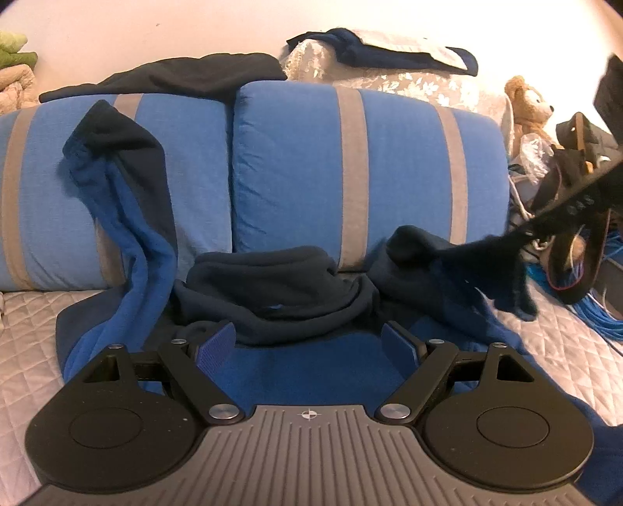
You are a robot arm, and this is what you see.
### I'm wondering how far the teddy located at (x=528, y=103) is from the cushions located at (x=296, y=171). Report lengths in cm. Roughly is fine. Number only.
79

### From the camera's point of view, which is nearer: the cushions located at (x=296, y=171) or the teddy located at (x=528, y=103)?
cushions

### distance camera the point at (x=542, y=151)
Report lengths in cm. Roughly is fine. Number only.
49

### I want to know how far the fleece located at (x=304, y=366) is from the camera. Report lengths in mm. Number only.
269

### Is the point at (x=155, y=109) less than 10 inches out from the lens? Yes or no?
no

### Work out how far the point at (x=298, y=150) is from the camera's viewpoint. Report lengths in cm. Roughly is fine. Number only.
44

